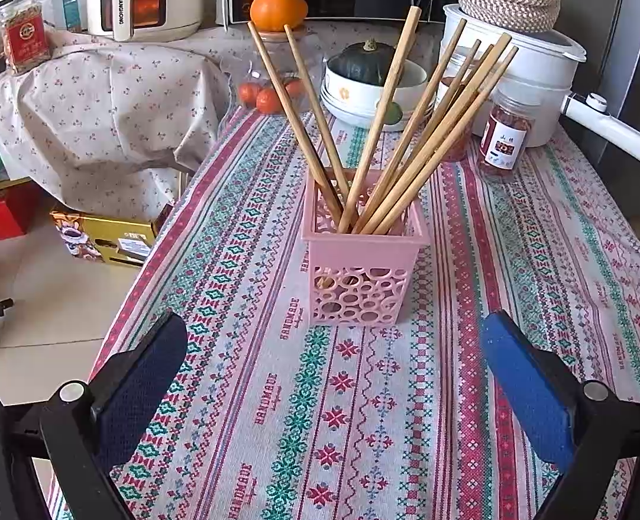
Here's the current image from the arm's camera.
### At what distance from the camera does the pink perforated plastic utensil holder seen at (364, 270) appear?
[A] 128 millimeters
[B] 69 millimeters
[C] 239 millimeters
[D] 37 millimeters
[C] 239 millimeters

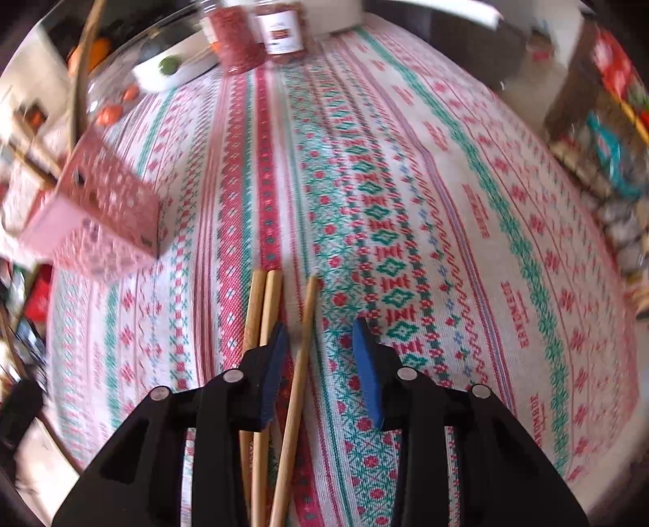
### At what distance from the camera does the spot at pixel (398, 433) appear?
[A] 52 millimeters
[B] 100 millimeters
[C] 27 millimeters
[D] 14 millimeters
[B] 100 millimeters

